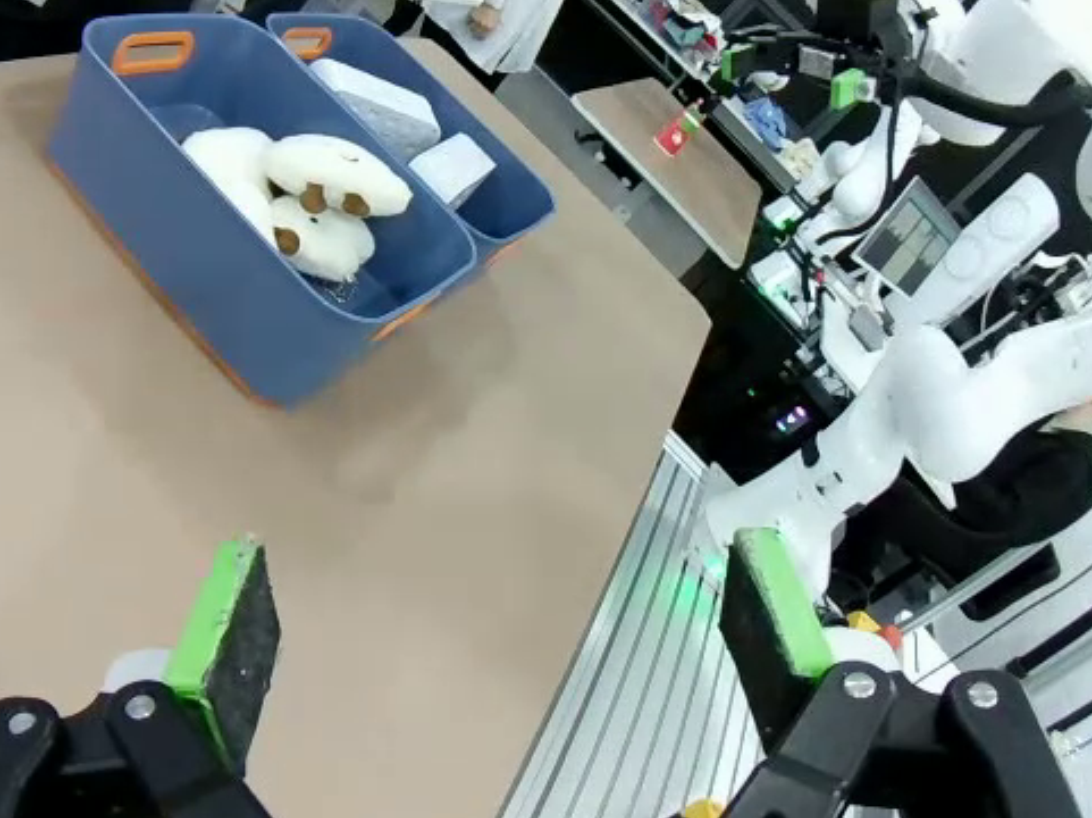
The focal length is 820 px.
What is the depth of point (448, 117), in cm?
78.9
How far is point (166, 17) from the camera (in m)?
0.531
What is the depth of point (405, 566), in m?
0.478
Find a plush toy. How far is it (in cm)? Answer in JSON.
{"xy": [330, 173], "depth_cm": 53.3}
